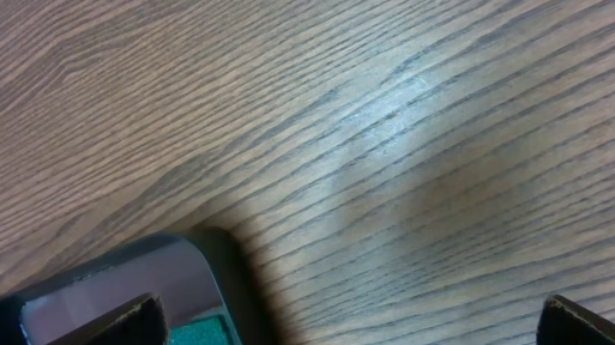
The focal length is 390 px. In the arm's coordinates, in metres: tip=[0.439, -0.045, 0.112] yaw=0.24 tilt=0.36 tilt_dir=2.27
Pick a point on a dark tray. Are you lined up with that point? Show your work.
Dark tray: at (91, 291)
Where the gripper would land: (386, 213)
Offset right in the image ≈ -0.188 m
Offset up in the image ≈ -0.059 m
Image right, in the arm's axes = (cos(yaw), sin(yaw)) = (cos(0.24), sin(0.24)) = (0.971, 0.238)
Image up, in the arm's axes = (-sin(yaw), cos(yaw)) = (-0.238, 0.971)
Move = offset right × image right + offset up × image up = -0.188 × (0.971, 0.238) + (-0.059) × (-0.238, 0.971) = (-0.169, -0.102) m
New position = tip + move = (0.439, -0.045) + (-0.169, -0.102) = (0.270, -0.147) m
Distance to move = √((-0.169)² + (-0.102)²) = 0.197 m
Lined up (within 0.02 m)? 0.197 ≥ 0.02, so no
